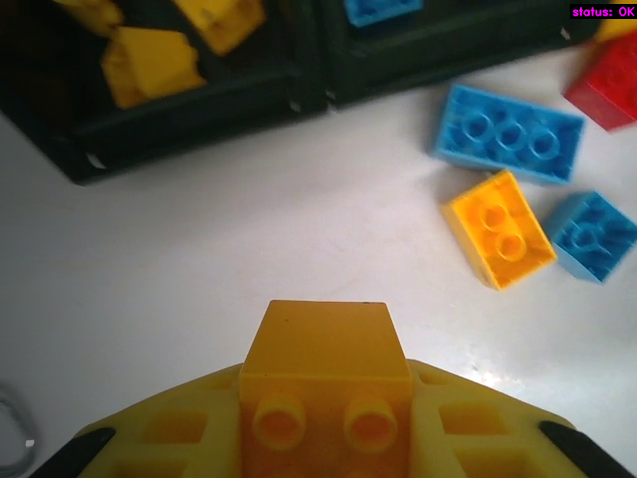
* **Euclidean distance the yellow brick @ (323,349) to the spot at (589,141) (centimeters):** 20.0
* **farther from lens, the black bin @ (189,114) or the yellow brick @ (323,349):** black bin
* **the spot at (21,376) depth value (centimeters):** 20.7
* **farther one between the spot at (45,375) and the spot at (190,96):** spot at (45,375)
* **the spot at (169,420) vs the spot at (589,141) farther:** spot at (589,141)
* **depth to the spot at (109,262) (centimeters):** 20.4
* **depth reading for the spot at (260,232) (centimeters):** 20.4
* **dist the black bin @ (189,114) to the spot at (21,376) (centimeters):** 17.0
